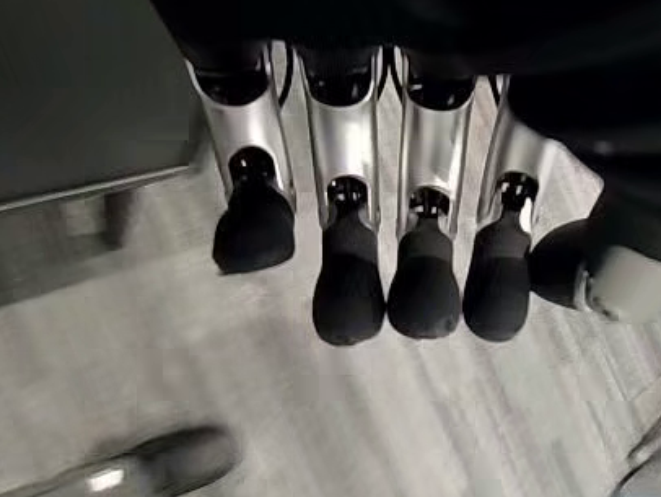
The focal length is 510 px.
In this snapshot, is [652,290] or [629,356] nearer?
[652,290]

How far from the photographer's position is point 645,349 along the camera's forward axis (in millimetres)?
983

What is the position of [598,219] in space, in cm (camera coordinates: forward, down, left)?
(8.6, -0.5, -4.7)

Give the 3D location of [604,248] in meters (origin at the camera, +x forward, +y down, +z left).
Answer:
(0.086, 0.000, -0.049)

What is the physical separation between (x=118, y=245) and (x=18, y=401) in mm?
201

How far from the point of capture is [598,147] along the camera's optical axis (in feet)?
0.211

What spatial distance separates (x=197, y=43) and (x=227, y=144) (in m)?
0.035

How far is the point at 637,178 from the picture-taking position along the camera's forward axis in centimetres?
6.5

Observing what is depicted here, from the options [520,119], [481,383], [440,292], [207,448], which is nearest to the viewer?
[520,119]

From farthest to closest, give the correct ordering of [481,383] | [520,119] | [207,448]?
[481,383] → [207,448] → [520,119]

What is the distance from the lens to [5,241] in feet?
2.066

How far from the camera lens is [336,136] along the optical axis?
130 mm

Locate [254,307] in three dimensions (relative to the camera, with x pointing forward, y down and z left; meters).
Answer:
(0.711, 0.081, 0.100)

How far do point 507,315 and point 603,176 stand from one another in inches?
1.70

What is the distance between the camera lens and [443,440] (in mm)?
751

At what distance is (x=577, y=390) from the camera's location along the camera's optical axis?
88.5cm

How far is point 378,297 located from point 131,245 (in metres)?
0.611

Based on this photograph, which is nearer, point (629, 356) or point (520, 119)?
point (520, 119)

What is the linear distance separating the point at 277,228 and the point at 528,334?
0.853 m

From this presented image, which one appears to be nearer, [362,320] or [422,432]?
[362,320]

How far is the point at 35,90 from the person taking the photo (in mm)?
332

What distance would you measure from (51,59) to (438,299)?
287 millimetres

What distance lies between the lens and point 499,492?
760 mm
